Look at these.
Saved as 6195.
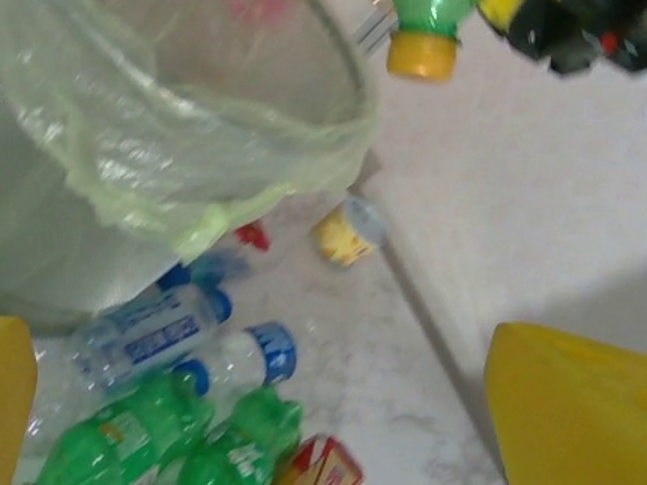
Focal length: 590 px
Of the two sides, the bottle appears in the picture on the left.
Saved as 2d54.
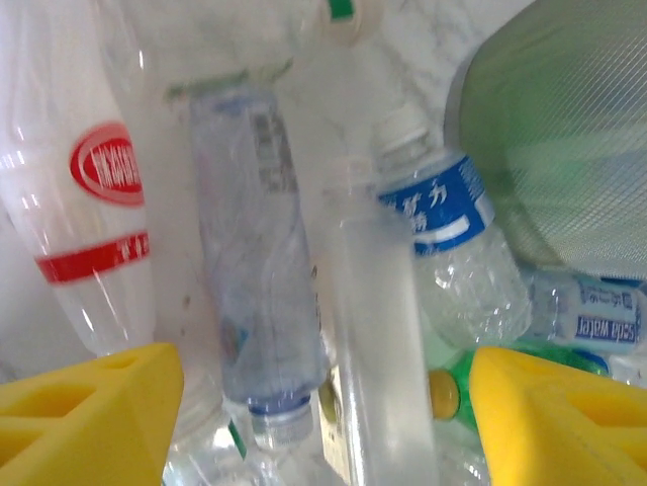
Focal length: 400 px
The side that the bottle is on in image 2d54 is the right.
